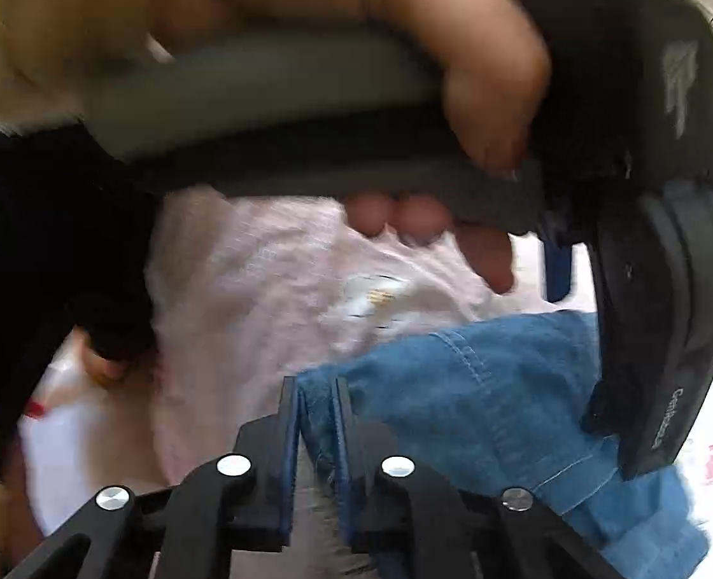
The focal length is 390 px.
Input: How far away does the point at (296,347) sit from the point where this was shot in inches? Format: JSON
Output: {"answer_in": 6}
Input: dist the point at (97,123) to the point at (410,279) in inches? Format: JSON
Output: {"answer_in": 5}
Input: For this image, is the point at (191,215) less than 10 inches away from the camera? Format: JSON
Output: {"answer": true}
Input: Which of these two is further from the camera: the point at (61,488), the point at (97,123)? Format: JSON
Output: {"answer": "point at (61,488)"}
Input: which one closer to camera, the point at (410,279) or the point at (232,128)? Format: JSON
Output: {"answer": "point at (232,128)"}
